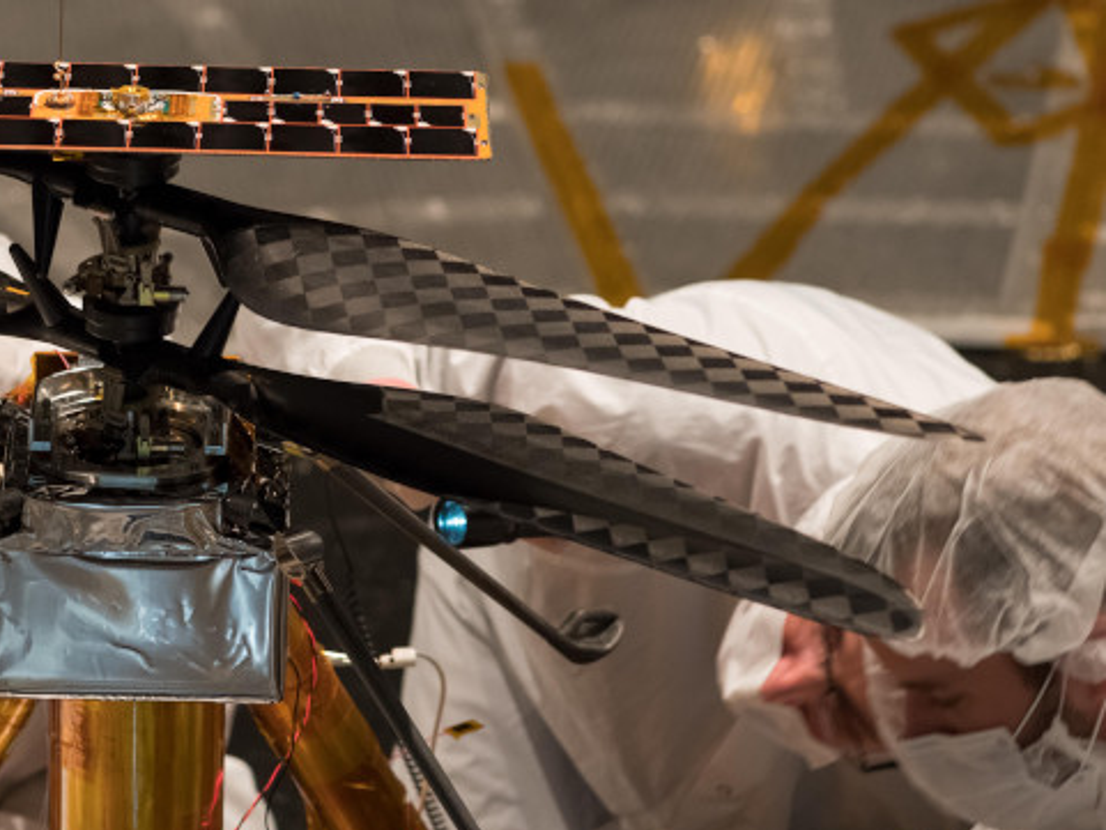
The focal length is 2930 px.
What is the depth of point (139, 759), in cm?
181.6
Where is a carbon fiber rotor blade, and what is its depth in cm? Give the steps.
Location: (497, 313)
Endpoints: (208, 237), (973, 437)
Size in the image = sqrt((973 - 208)**2 + (437 - 237)**2) = 791 px
Actual size ~ 43.2 cm
Distance = focal length * actual size / size in the image = 2930 * 43.2 / 791 = 160.0 cm
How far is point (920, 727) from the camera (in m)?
2.140
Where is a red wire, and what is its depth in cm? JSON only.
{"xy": [249, 810], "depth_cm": 208.1}
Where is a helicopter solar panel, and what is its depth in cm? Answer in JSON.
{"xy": [134, 104], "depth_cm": 163.3}
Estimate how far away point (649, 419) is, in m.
2.512
